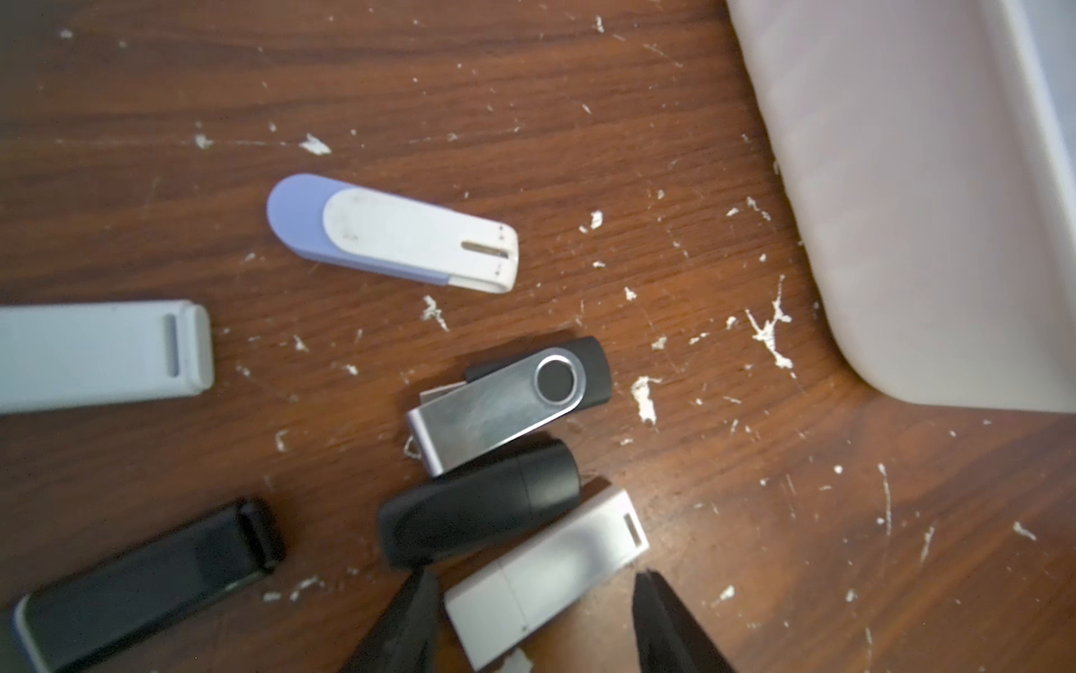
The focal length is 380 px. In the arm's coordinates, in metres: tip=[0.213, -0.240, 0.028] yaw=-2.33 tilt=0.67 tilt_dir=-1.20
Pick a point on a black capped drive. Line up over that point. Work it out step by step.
Black capped drive: pixel (477, 513)
Where the gripper would land: (533, 567)
Error right in the image ≈ -0.015 m
Error up in the image ≈ 0.015 m
Image right, in the arm's axes = (cos(yaw), sin(yaw)) = (cos(-2.33), sin(-2.33)) = (-0.688, -0.725)
Image up, in the arm's axes = (-sin(yaw), cos(yaw)) = (0.725, -0.688)
Move = error right × image right + error up × image up = -0.015 × (-0.688, -0.725) + 0.015 × (0.725, -0.688) = (0.021, 0.001) m
Target = tip + move = (0.213, -0.240) + (0.021, 0.001) = (0.234, -0.239) m
Length of the move = √(0.021² + 0.001²) = 0.021 m
Already lined up (within 0.02 m)? 0.021 ≥ 0.02, so no
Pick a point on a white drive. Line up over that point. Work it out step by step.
White drive: pixel (547, 570)
Where the gripper would land: (533, 567)
Error right in the image ≈ 0.004 m
Error up in the image ≈ -0.002 m
Image right, in the arm's axes = (cos(yaw), sin(yaw)) = (cos(-2.33), sin(-2.33)) = (-0.688, -0.725)
Image up, in the arm's axes = (-sin(yaw), cos(yaw)) = (0.725, -0.688)
Move = error right × image right + error up × image up = 0.004 × (-0.688, -0.725) + (-0.002) × (0.725, -0.688) = (-0.004, -0.002) m
Target = tip + move = (0.213, -0.240) + (-0.004, -0.002) = (0.209, -0.242) m
Length of the move = √((-0.004)² + (-0.002)²) = 0.004 m
Already lined up (within 0.02 m)? 0.004 < 0.02, so yes
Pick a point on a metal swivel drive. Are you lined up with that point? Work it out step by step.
Metal swivel drive: pixel (508, 401)
Where the gripper would land: (533, 567)
Error right in the image ≈ -0.008 m
Error up in the image ≈ 0.041 m
Image right, in the arm's axes = (cos(yaw), sin(yaw)) = (cos(-2.33), sin(-2.33)) = (-0.688, -0.725)
Image up, in the arm's axes = (-sin(yaw), cos(yaw)) = (0.725, -0.688)
Move = error right × image right + error up × image up = -0.008 × (-0.688, -0.725) + 0.041 × (0.725, -0.688) = (0.035, -0.022) m
Target = tip + move = (0.213, -0.240) + (0.035, -0.022) = (0.248, -0.262) m
Length of the move = √(0.035² + (-0.022)²) = 0.041 m
Lined up (within 0.02 m)? 0.041 ≥ 0.02, so no
